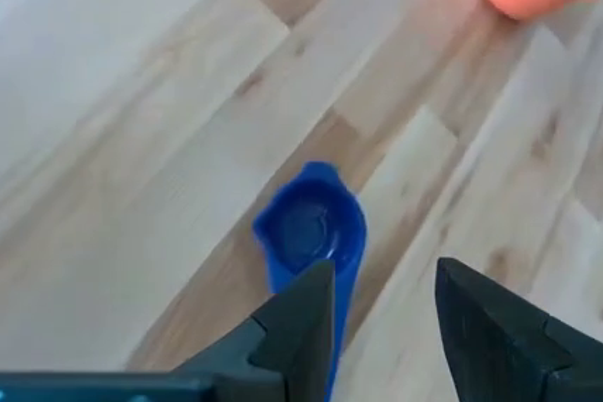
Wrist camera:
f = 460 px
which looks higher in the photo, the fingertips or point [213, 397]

the fingertips

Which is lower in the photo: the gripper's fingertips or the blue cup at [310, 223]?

the gripper's fingertips

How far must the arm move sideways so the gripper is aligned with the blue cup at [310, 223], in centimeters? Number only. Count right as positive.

-3

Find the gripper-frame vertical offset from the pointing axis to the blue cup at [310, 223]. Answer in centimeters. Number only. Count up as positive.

-4

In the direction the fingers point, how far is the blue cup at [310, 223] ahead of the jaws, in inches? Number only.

5

